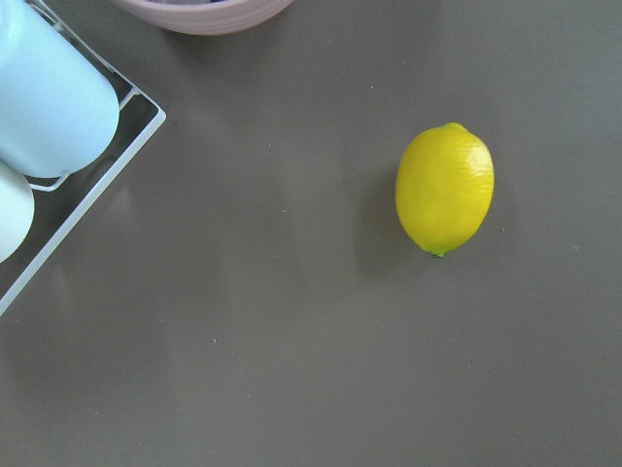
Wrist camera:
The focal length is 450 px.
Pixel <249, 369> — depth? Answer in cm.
34.9 cm.
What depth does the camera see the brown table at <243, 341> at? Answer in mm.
350 mm.
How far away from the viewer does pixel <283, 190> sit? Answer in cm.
36.0 cm.
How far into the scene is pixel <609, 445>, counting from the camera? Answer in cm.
35.0 cm.
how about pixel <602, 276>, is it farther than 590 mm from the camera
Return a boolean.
False
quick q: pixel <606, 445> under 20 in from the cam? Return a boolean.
True
